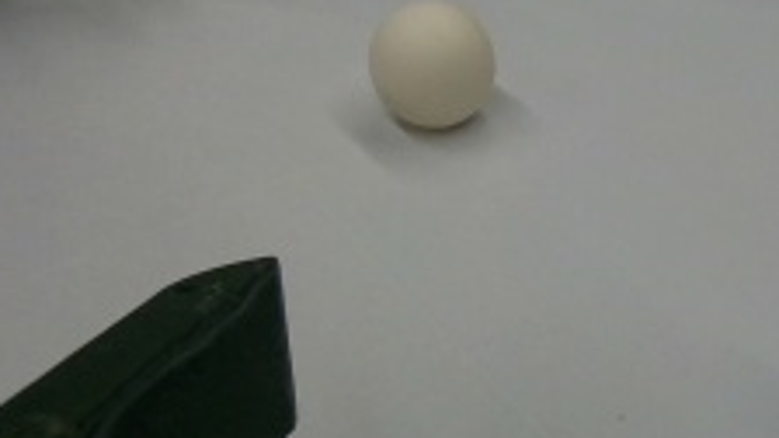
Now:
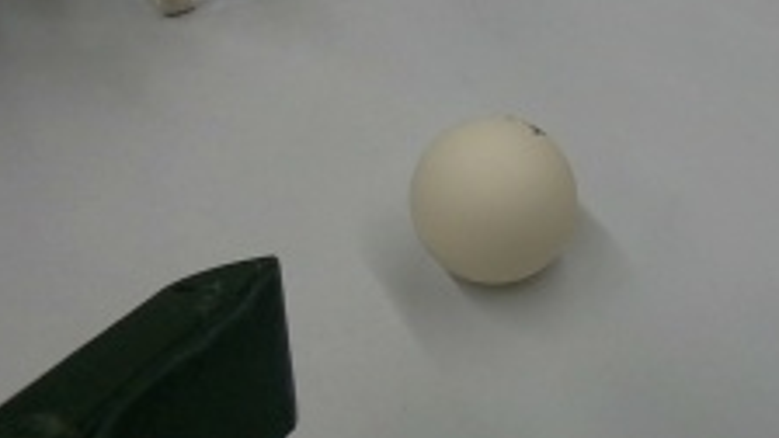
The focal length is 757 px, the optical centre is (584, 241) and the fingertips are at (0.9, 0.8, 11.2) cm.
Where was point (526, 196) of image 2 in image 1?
[457, 53]
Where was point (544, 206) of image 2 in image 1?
[470, 62]
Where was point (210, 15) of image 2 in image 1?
out of view
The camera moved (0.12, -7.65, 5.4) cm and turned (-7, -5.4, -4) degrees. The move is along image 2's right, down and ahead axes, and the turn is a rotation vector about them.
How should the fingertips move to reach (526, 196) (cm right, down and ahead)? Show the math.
Match in image 1: (457, 53)
Lens distortion: small
With the camera's turn undone = (457, 53) rotated by (7, 5.4, 4) degrees = (543, -52)
Shift in y = -52 − 196 = -248 px
Pixels from centre = -52 − 241 = -293 px
Depth = (focal length × move down − pixels from centre × move ahead) ÷ shift = (757 × (-7.65) − (-293) × 5.4) ÷ (-248) = (-5791.05 − (-1582.2)) ÷ (-248) = -4208.85 ÷ (-248) = 17.0 cm
Right of the camera = (x − centre x) × depth ÷ focal length = (526 − 584) × 17.0 ÷ 757 = -1.3 cm
Down from the camera = (y − centre y) × depth ÷ focal length = (196 − 241) × 17.0 ÷ 757 = -1.0 cm
From the fingertips = (right, down, depth) − fingertips = (-1.3, -1.0, 17.0) − (0.9, 0.8, 11.2) = (-2.2, -1.8, 5.8) cm
Between the fingers? no
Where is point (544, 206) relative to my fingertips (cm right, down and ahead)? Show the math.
Match in image 1: (470, 62)
Lens distortion: small
With the camera's turn undone = (470, 62) rotated by (7, 5.4, 4) degrees = (556, -42)
Shift in y = -42 − 206 = -248 px
Pixels from centre = -42 − 241 = -283 px
Depth = (focal length × move down − pixels from centre × move ahead) ÷ shift = (757 × (-7.65) − (-283) × 5.4) ÷ (-248) = (-5791.05 − (-1528.2)) ÷ (-248) = -4262.85 ÷ (-248) = 17.2 cm
Right of the camera = (x − centre x) × depth ÷ focal length = (544 − 584) × 17.2 ÷ 757 = -0.9 cm
Down from the camera = (y − centre y) × depth ÷ focal length = (206 − 241) × 17.2 ÷ 757 = -0.8 cm
From the fingertips = (right, down, depth) − fingertips = (-0.9, -0.8, 17.2) − (0.9, 0.8, 11.2) = (-1.8, -1.6, 6.0) cm
Between the fingers? no
